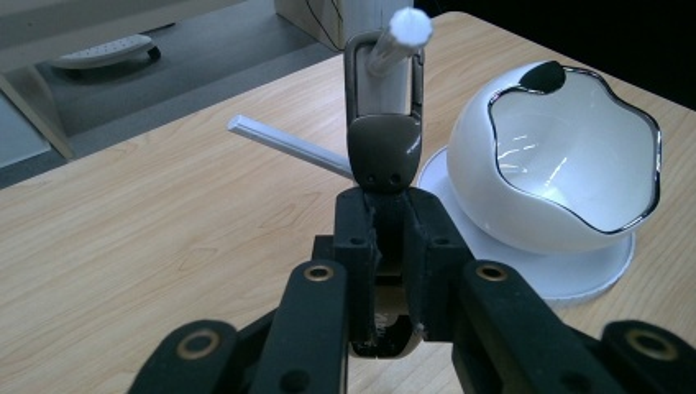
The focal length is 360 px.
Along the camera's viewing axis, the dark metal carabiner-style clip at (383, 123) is ninety-three millimetres out.
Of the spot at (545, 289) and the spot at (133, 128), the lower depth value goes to the spot at (545, 289).
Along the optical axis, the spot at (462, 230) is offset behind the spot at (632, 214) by fifty-four millimetres.
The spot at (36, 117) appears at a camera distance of one thousand one hundred seven millimetres.
